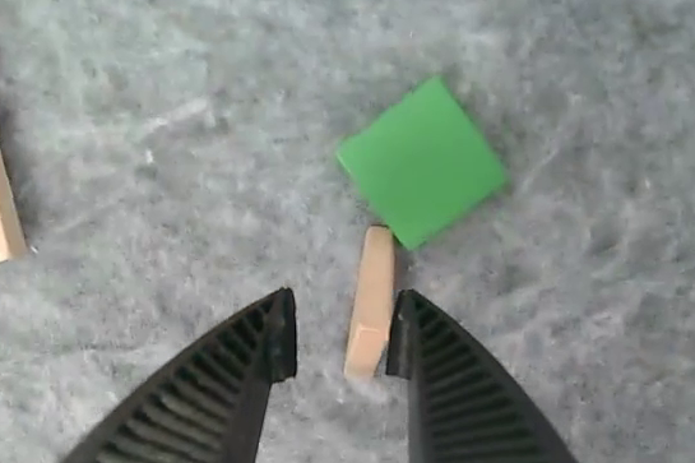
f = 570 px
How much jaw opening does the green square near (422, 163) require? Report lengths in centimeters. About 3.7 centimeters
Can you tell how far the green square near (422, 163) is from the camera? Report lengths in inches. About 6.4 inches
